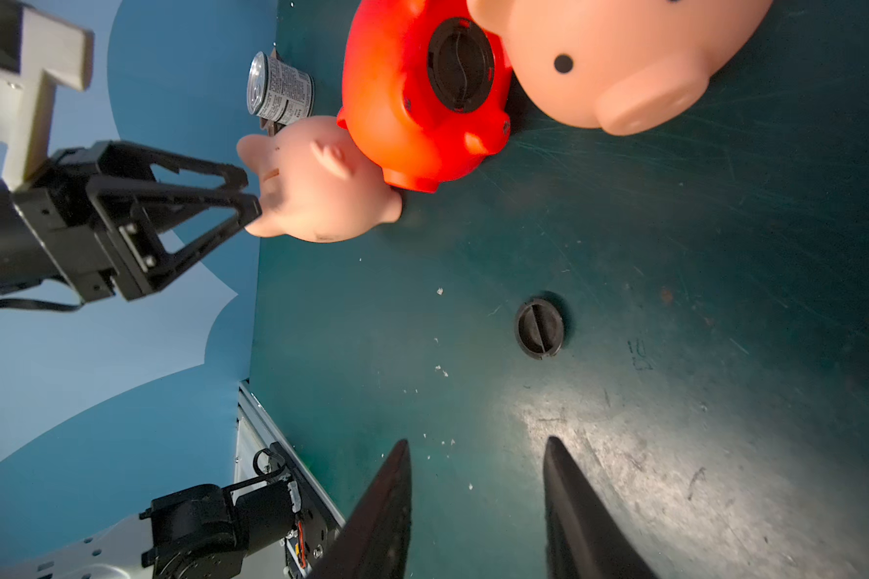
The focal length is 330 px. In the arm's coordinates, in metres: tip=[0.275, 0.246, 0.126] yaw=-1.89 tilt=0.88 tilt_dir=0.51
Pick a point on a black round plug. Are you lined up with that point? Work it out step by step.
Black round plug: pixel (460, 64)
Where the gripper would land if it went straight down: (612, 392)
Offset right in the picture ≈ -0.059 m
Offset up in the picture ≈ 0.173 m
Picture right, in the arm's axes = (cos(yaw), sin(yaw)) = (cos(-1.89), sin(-1.89)) = (-0.314, -0.949)
Picture up, in the arm's axes = (-sin(yaw), cos(yaw)) = (0.949, -0.314)
Move = offset right · picture right + offset up · picture up = -0.059 · (-0.314, -0.949) + 0.173 · (0.949, -0.314) = (0.183, 0.002) m
Target = tip + move = (0.275, 0.246) + (0.183, 0.002) = (0.458, 0.248) m
Length of the move = √(0.183² + 0.002²) = 0.183 m
Lined up (within 0.02 m)? 0.183 ≥ 0.02, so no
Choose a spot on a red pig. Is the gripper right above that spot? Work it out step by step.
Red pig: pixel (406, 127)
Where the gripper would land if it went straight down: (612, 392)
Offset right in the picture ≈ -0.086 m
Offset up in the picture ≈ 0.140 m
Picture right, in the arm's axes = (cos(yaw), sin(yaw)) = (cos(-1.89), sin(-1.89)) = (-0.314, -0.949)
Picture up, in the arm's axes = (-sin(yaw), cos(yaw)) = (0.949, -0.314)
Move = offset right · picture right + offset up · picture up = -0.086 · (-0.314, -0.949) + 0.140 · (0.949, -0.314) = (0.160, 0.038) m
Target = tip + move = (0.275, 0.246) + (0.160, 0.038) = (0.435, 0.284) m
Length of the move = √(0.160² + 0.038²) = 0.164 m
Lined up (within 0.02 m)? 0.164 ≥ 0.02, so no
